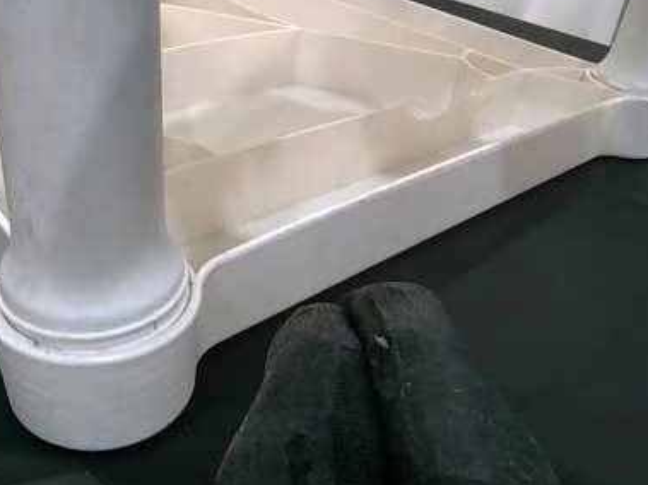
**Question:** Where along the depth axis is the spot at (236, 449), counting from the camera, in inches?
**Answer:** Its depth is about 2.7 inches.

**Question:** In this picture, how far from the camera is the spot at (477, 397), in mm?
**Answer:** About 70 millimeters.

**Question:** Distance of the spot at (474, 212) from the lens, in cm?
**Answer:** I'd say 22.8 centimeters.

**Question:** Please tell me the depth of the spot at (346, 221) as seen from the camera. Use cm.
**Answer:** Estimated at 17.4 centimeters.

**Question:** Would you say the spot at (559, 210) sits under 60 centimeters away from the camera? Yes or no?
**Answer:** yes

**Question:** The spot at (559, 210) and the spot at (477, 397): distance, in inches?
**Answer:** It's about 7.7 inches.

